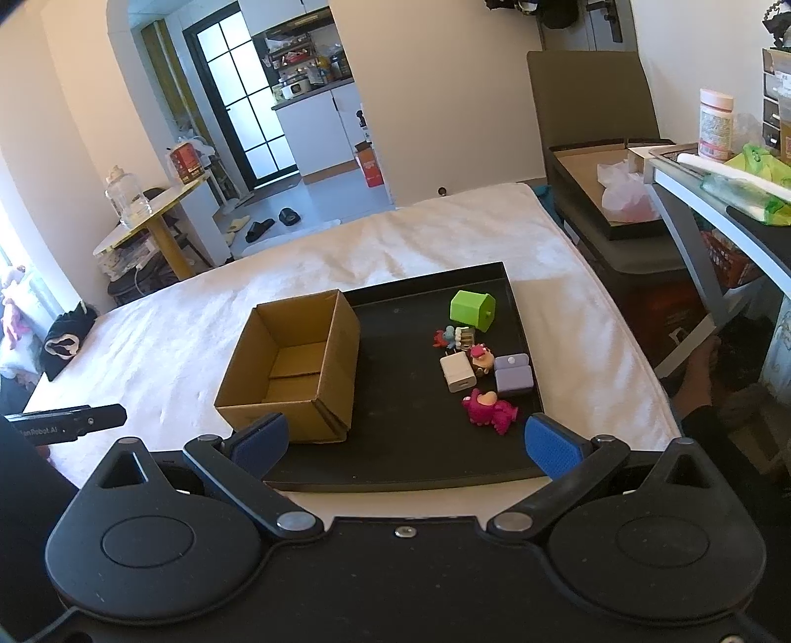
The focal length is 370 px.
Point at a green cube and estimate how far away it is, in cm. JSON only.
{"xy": [470, 309], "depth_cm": 51.0}
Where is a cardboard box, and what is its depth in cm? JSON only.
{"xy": [292, 365], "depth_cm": 56.7}
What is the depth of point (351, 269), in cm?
77.7
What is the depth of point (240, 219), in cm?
275.7
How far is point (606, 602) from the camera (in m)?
0.034
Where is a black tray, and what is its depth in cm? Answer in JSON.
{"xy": [413, 436], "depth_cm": 44.1}
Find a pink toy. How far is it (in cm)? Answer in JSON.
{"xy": [484, 409], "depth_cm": 41.3}
